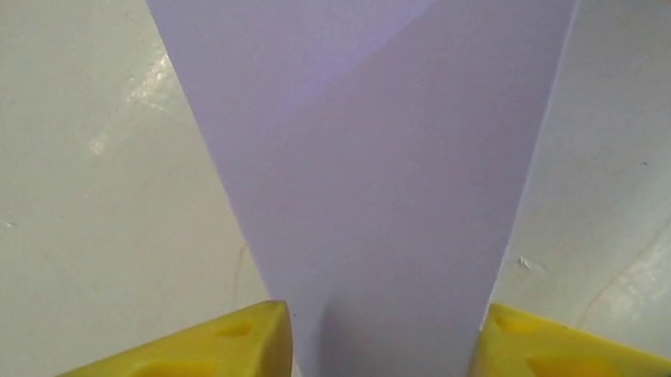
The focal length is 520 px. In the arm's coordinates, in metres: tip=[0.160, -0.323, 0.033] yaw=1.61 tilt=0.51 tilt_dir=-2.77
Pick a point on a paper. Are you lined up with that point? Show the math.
Paper: pixel (364, 85)
Spot straight below the gripper: (387, 300)
Error right in the image ≈ -0.004 m
Error up in the image ≈ 0.046 m
Image right, in the arm's axes = (cos(yaw), sin(yaw)) = (cos(1.61), sin(1.61)) = (-0.039, 0.999)
Image up, in the arm's axes = (-sin(yaw), cos(yaw)) = (-0.999, -0.039)
Move = error right × image right + error up × image up = -0.004 × (-0.039, 0.999) + 0.046 × (-0.999, -0.039) = (-0.046, -0.006) m
Target = tip + move = (0.160, -0.323) + (-0.046, -0.006) = (0.114, -0.329) m
Length of the move = √((-0.046)² + (-0.006)²) = 0.046 m
Lined up (within 0.02 m)? 0.046 ≥ 0.02, so no
